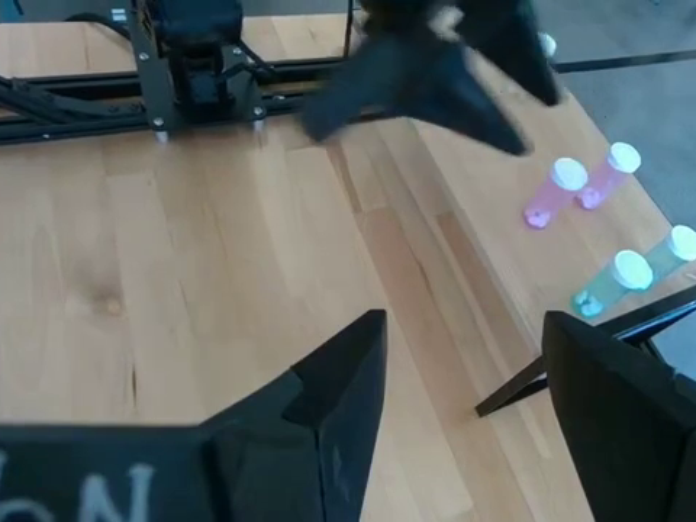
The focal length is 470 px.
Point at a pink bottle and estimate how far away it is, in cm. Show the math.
Pixel: (566, 181)
Endpoints: (534, 227), (577, 161)
Size in pixels = √((577 - 534)² + (227 - 161)²) = 79 px
Real size ≈ 6.4 cm
Distance = focal length × real size / size in pixels = 470 × 6.4 / 79 = 38.1 cm
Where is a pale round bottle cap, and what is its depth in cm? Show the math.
Pixel: (632, 274)
Endpoints: (616, 255), (648, 286)
Size in pixels = √((648 - 616)² + (286 - 255)²) = 45 px
Real size ≈ 3.0 cm
Distance = focal length × real size / size in pixels = 470 × 3.0 / 45 = 31.3 cm
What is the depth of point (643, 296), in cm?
38.1
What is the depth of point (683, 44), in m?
2.756
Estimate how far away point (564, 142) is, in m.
0.463
